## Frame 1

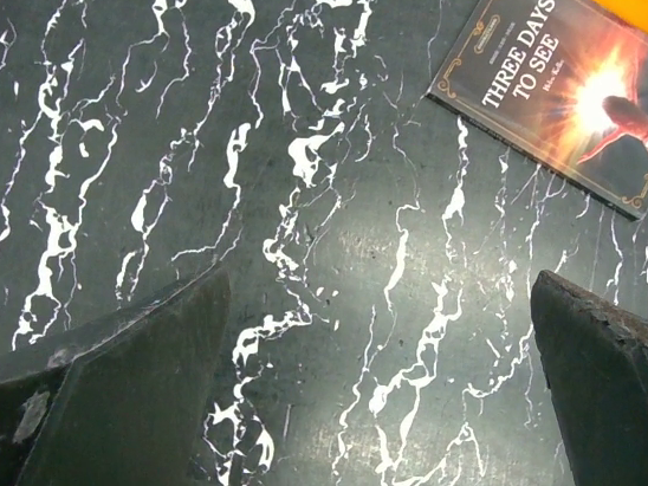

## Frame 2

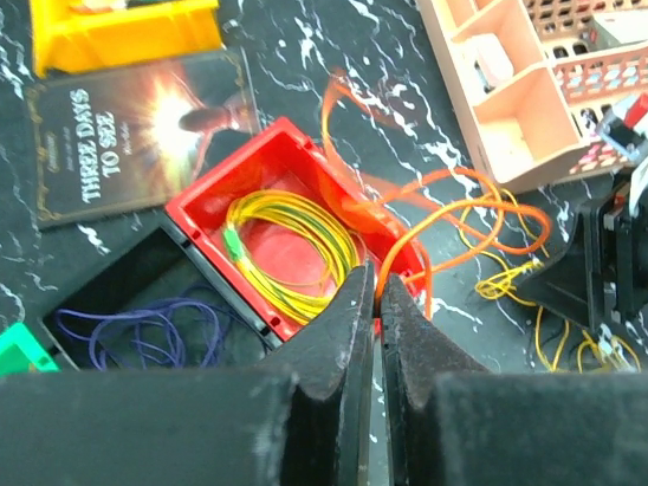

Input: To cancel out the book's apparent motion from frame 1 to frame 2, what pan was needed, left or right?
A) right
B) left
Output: B
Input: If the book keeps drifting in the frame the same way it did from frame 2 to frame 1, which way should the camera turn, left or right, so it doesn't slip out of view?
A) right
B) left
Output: A
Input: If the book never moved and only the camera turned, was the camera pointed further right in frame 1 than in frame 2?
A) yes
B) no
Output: B
